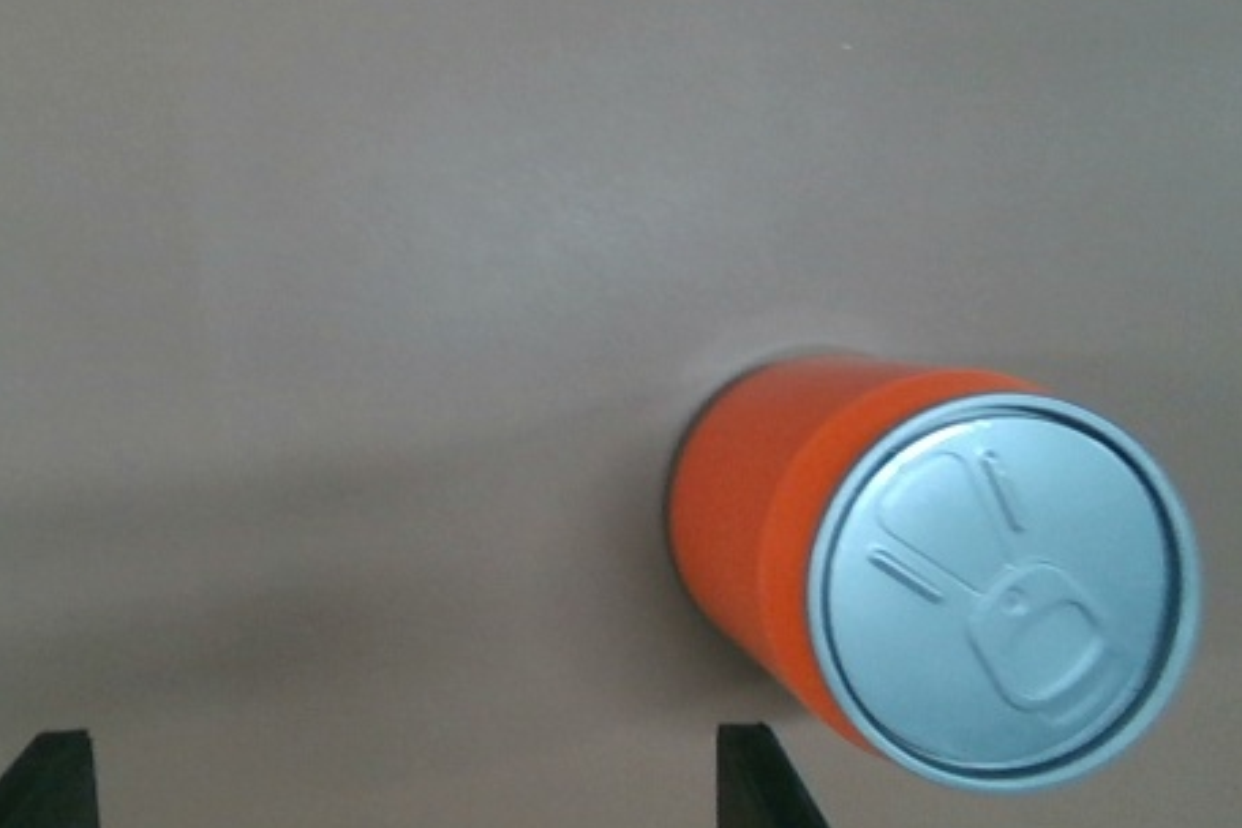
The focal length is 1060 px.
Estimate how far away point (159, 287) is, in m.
0.60
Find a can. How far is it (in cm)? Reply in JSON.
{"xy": [946, 551], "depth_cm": 43.3}
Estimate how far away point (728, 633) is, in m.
0.58
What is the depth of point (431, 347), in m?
0.62
